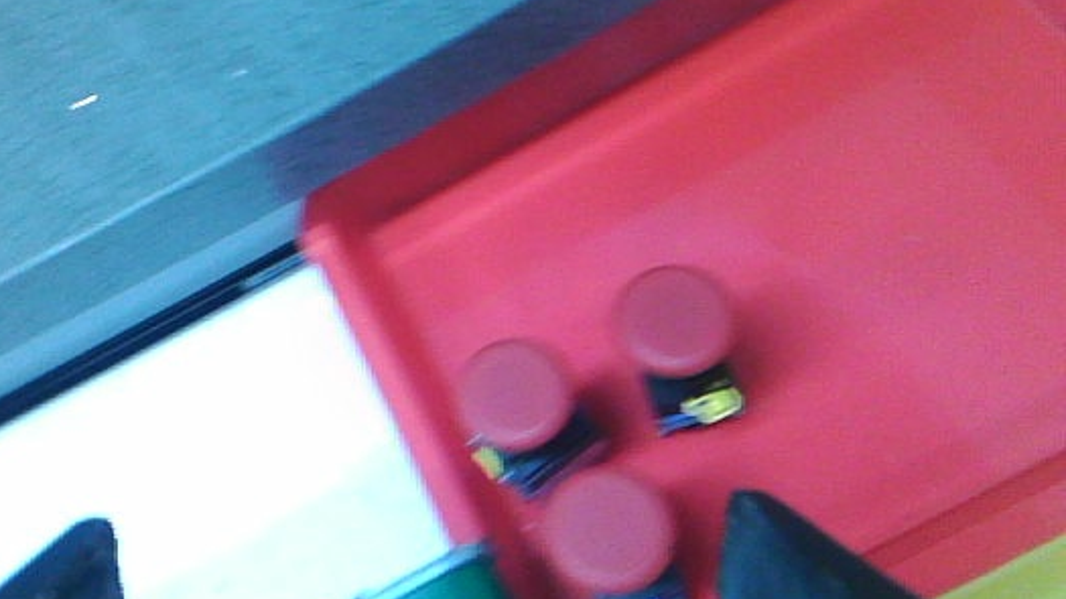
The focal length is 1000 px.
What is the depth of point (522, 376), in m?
0.317
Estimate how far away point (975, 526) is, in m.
0.310
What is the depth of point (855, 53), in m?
0.414
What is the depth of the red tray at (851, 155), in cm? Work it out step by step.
Actual size ≈ 23.5 cm
Opposite edges: (650, 9), (944, 589)
Size in pixels = √((944 − 650)² + (589 − 9)²) = 650 px
Depth = focal length × actual size / size in pixels = 1000 × 23.5 / 650 = 36.2 cm
